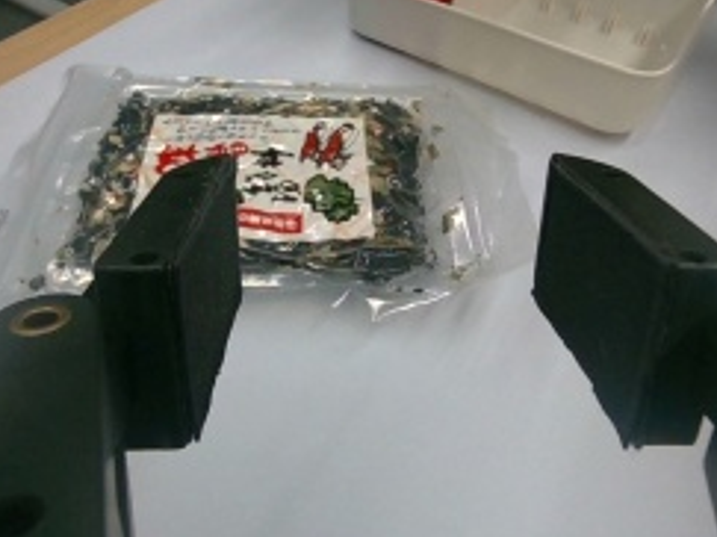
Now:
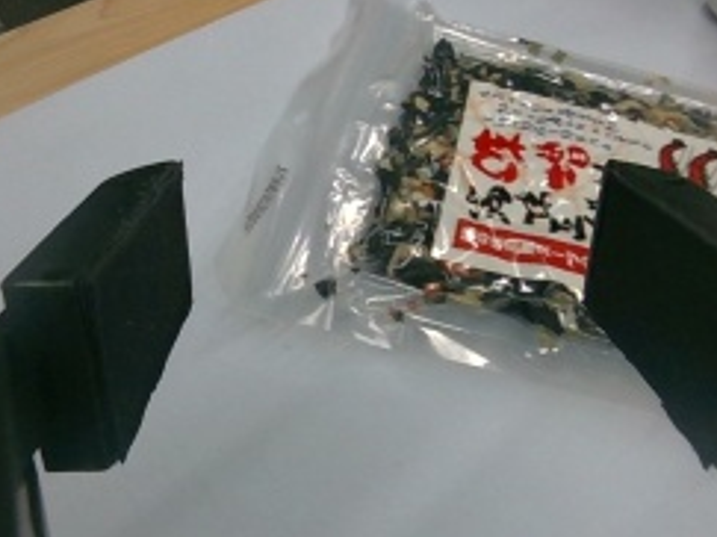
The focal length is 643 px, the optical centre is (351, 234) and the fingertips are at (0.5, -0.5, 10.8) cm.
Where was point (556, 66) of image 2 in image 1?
[226, 91]
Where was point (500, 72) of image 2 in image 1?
[180, 104]
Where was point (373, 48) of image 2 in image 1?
[76, 109]
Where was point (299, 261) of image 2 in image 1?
[17, 270]
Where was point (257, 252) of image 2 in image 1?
out of view
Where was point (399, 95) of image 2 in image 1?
[97, 137]
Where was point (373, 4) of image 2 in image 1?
[77, 77]
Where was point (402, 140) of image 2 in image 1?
[99, 167]
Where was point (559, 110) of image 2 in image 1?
[226, 121]
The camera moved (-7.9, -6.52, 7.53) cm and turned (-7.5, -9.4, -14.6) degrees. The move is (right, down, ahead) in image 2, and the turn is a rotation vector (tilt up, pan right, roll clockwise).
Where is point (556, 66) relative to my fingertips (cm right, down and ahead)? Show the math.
Match in image 1: (226, 91)
Lens distortion: small
Without the rotation = (226, 91) rotated by (7.5, 9.4, 14.6) degrees = (381, -12)
Disparity in x = 381 − 556 = -175 px
Pixels from centre = 381 − 351 = 30 px
Depth = (focal length × move right − pixels from centre × move ahead) ÷ disparity = (643 × (-7.9) − 30 × 7.53) ÷ (-175) = (-5079.7 − 225.9) ÷ (-175) = -5305.6 ÷ (-175) = 30.3 cm
Right of the camera = (x − centre x) × depth ÷ focal length = (556 − 351) × 30.3 ÷ 643 = 9.7 cm
Down from the camera = (y − centre y) × depth ÷ focal length = (66 − 234) × 30.3 ÷ 643 = -7.9 cm
From the fingertips = (right, down, depth) − fingertips = (9.7, -7.9, 30.3) − (0.5, -0.5, 10.8) = (9.2, -7.4, 19.5) cm
Would closing now pinch that exact spot? no
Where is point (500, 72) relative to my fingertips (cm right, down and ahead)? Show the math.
Match in image 1: (180, 104)
Lens distortion: small
Without the rotation = (180, 104) rotated by (7.5, 9.4, 14.6) degrees = (333, -8)
Disparity in x = 333 − 500 = -167 px
Pixels from centre = 333 − 351 = -18 px
Depth = (focal length × move right − pixels from centre × move ahead) ÷ disparity = (643 × (-7.9) − (-18) × 7.53) ÷ (-167) = (-5079.7 − (-135.54)) ÷ (-167) = -4944.16 ÷ (-167) = 29.6 cm
Right of the camera = (x − centre x) × depth ÷ focal length = (500 − 351) × 29.6 ÷ 643 = 6.9 cm
Down from the camera = (y − centre y) × depth ÷ focal length = (72 − 234) × 29.6 ÷ 643 = -7.5 cm
From the fingertips = (right, down, depth) − fingertips = (6.9, -7.5, 29.6) − (0.5, -0.5, 10.8) = (6.4, -7.0, 18.8) cm
Would closing now pinch that exact spot? no
